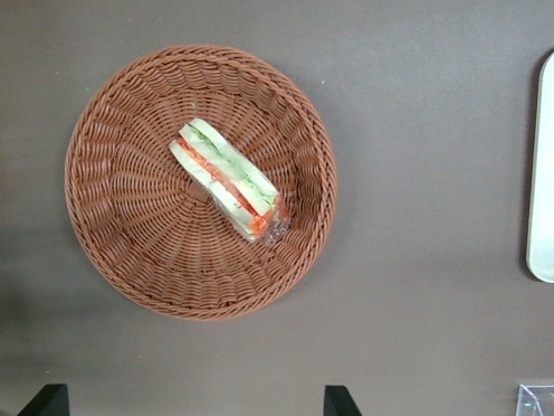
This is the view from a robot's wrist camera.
the basket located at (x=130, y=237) ahead of fingertips along the gripper's axis:
379 millimetres
lateral gap from the gripper to the basket:
112 millimetres to the left
gripper-frame up/down to the basket:
9 millimetres up
